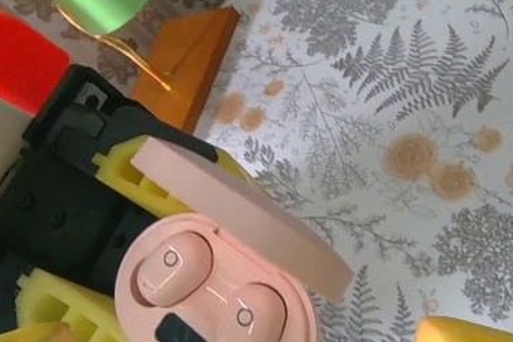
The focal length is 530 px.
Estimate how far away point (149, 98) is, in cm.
63.5
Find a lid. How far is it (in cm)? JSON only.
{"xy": [229, 200], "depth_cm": 10.6}
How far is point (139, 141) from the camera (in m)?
0.166
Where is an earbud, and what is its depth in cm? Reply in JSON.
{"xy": [175, 269], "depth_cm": 13.6}
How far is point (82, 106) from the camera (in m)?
0.180
